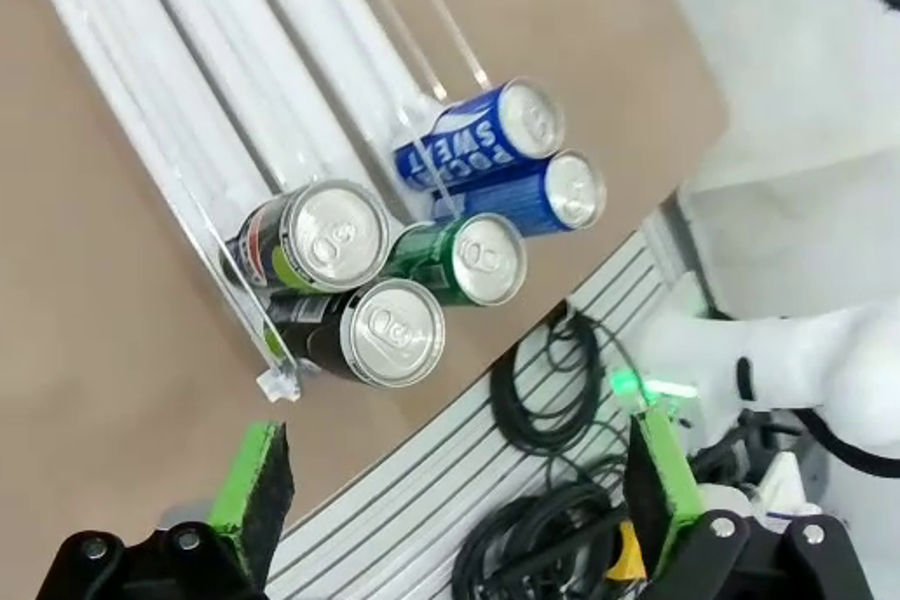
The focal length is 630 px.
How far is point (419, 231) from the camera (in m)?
0.382
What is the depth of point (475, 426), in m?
0.667
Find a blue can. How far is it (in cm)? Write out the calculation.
Location: (559, 194)
Edges: (509, 169), (530, 234)
Apparent span = sqrt((530 - 509)^2 + (234 - 169)^2) = 68 px
Real span ≈ 4.4 cm
Distance = focal length * real span / apparent span = 630 * 4.4 / 68 = 40.8 cm
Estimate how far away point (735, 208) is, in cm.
168.5
